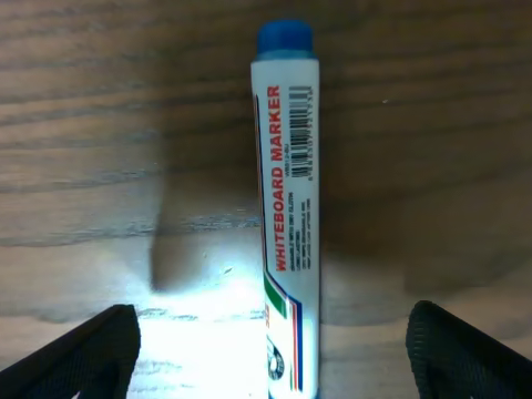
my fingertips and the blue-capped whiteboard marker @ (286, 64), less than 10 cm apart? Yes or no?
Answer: Yes
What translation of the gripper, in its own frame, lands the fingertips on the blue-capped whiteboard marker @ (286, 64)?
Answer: 0.4 cm right, 6.5 cm up, 1.2 cm forward
